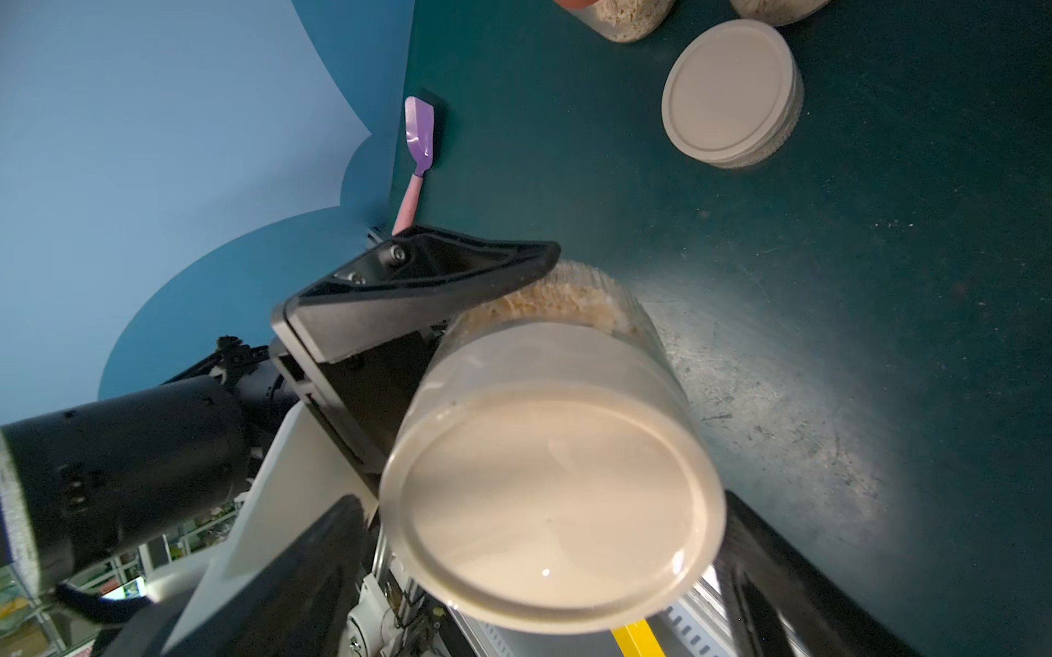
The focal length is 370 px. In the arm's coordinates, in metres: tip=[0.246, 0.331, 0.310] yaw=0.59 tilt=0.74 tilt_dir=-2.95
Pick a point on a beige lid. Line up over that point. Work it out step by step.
Beige lid: at (553, 506)
Going straight down, the gripper lands at: (529, 517)
Error right in the image ≈ 0.008 m
Error up in the image ≈ 0.009 m
Image right, in the arm's axes = (cos(yaw), sin(yaw)) = (cos(0.59), sin(0.59)) = (0.831, 0.556)
Image up, in the arm's axes = (-sin(yaw), cos(yaw)) = (-0.556, 0.831)
Move = error right × image right + error up × image up = 0.008 × (0.831, 0.556) + 0.009 × (-0.556, 0.831) = (0.002, 0.012) m
Target = tip + move = (0.246, 0.331) + (0.002, 0.012) = (0.248, 0.343) m
Distance to move = √(0.002² + 0.012²) = 0.012 m
Lined up before moving (within 0.02 m)? 0.012 < 0.02, so yes
